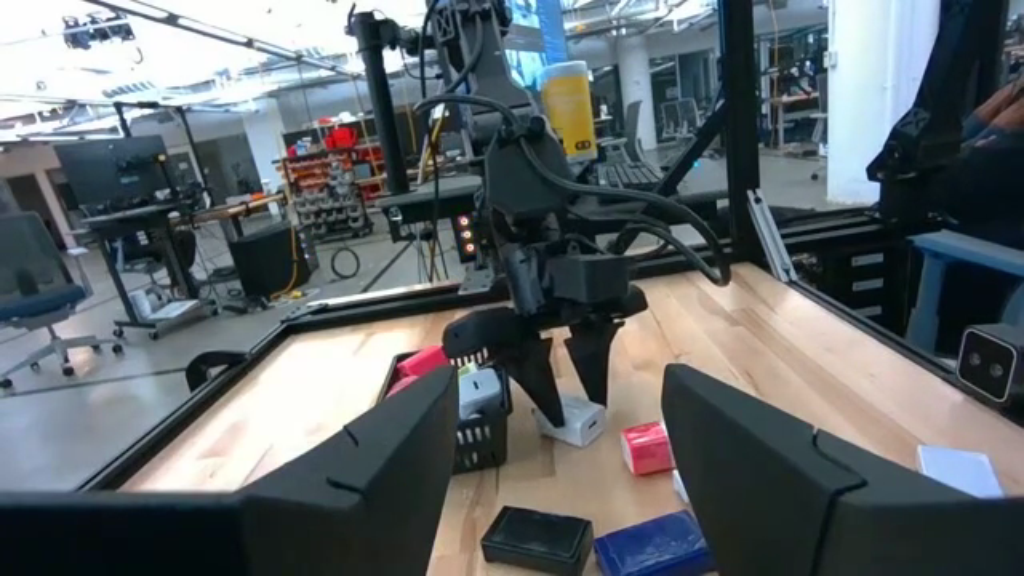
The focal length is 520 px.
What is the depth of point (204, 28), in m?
4.024
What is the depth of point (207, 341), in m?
3.216
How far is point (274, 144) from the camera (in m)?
4.487
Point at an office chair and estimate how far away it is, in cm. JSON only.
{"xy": [40, 296], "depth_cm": 314.9}
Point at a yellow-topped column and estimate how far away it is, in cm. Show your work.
Location: (564, 103)
Edges: (562, 63), (573, 160)
Size in pixels = sqrt((573 - 562)^2 + (160 - 63)^2) = 98 px
True size: about 20.6 cm
Distance from the camera = focal length * true size / size in pixels = 520 * 20.6 / 98 = 109.3 cm
